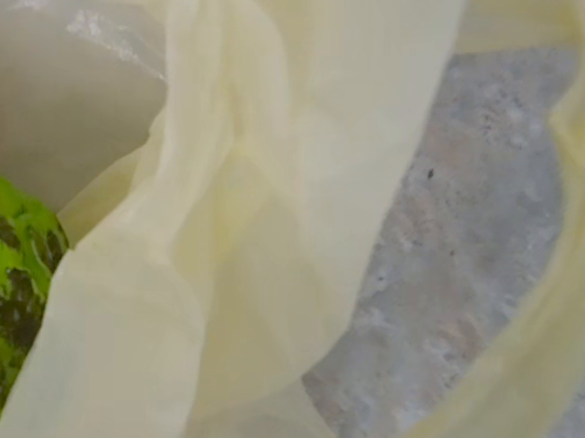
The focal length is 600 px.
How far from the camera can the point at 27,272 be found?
4.42 inches

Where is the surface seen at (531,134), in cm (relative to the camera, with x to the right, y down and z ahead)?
(6.0, -2.0, 20.2)

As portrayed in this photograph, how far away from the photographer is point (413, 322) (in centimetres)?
18.9

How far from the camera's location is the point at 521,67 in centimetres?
20.4

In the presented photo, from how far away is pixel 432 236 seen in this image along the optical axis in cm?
19.3

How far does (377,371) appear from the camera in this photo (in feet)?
0.61

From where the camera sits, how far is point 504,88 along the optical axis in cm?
20.3

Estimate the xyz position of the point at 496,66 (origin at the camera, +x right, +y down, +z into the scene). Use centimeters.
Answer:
(5.1, -3.7, 20.3)

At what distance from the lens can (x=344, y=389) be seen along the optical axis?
0.598 feet

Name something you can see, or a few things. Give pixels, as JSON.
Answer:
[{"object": "bag wall", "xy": [185, 328]}]

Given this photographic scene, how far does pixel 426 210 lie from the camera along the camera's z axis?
0.637ft
